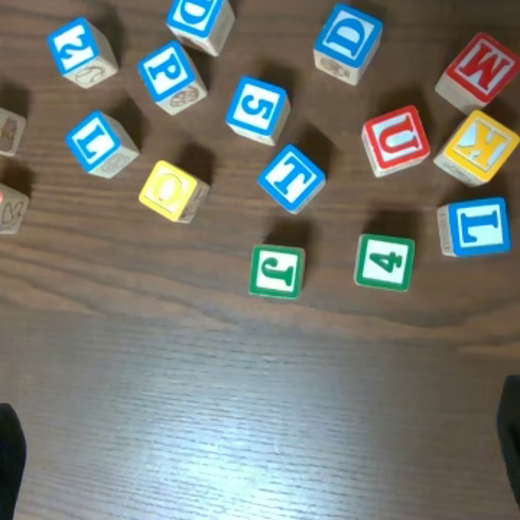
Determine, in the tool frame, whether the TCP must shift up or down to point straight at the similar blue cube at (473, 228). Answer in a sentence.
For pointing at the similar blue cube at (473, 228), the required vertical shift in the gripper frame is down.

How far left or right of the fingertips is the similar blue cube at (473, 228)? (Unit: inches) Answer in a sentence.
The off-center distance of the similar blue cube at (473, 228) from the gripper centerline is 5.0 inches to the right.

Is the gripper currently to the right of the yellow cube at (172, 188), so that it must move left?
Yep

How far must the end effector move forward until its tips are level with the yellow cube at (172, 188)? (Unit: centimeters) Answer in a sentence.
The approach depth from the fingertips to the yellow cube at (172, 188) is about 21.3 centimeters.

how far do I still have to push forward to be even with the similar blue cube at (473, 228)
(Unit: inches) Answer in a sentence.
Measured along the approach axis, the fingertips are short of the similar blue cube at (473, 228) by 6.9 inches.

